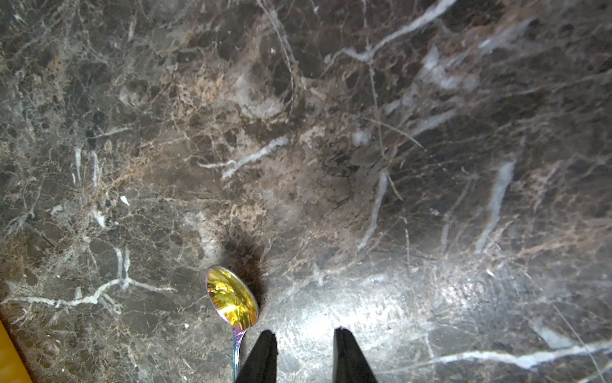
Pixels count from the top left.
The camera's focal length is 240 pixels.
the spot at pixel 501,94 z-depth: 11 cm
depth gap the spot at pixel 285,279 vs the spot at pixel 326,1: 3 cm
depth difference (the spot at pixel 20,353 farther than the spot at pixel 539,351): 12 cm
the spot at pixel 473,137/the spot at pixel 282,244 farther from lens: the spot at pixel 282,244
